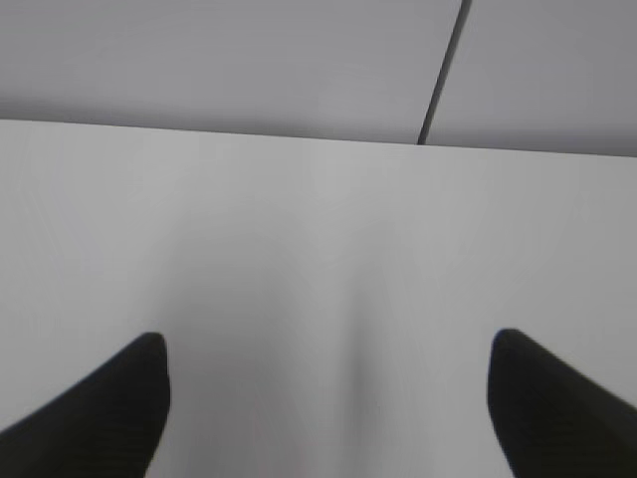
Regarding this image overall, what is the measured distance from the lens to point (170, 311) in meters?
0.32

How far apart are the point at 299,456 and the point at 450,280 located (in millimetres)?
146

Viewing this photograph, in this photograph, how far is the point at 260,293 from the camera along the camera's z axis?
1.062 feet

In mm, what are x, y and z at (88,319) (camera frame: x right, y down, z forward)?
(-146, 61, 313)

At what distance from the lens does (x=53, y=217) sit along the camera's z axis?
14.06 inches

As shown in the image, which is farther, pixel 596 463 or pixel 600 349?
pixel 600 349

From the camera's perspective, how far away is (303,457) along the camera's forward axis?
26.8cm

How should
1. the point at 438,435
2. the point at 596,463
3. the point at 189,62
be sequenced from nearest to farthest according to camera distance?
1. the point at 596,463
2. the point at 438,435
3. the point at 189,62

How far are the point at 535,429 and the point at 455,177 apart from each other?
0.996 ft

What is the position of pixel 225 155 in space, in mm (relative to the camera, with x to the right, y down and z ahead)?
(-75, -54, 395)

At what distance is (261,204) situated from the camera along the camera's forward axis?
14.39 inches

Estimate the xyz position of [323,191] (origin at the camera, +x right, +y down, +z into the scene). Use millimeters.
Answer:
(4, -24, 373)

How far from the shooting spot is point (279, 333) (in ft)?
1.01

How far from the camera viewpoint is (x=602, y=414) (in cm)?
7.8

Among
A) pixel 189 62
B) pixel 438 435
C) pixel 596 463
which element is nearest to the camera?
pixel 596 463

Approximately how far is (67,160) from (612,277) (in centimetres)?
40.8

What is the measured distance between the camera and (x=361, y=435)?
0.27m

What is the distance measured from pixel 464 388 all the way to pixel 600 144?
0.27 meters

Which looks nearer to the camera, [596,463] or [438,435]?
[596,463]

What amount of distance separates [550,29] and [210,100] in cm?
26.8

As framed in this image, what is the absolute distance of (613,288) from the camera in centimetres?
32.5

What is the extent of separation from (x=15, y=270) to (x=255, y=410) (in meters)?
0.19

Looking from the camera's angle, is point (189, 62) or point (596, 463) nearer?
point (596, 463)
